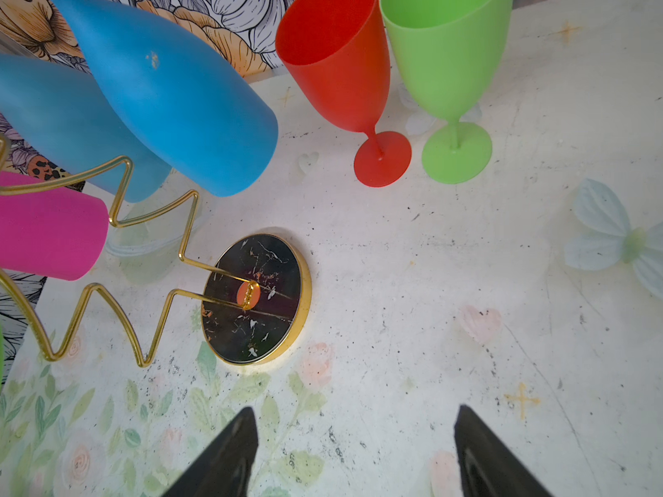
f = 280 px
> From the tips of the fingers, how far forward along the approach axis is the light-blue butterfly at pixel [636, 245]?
Approximately 0.153 m.
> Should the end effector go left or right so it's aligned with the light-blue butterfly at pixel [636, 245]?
My answer: right.
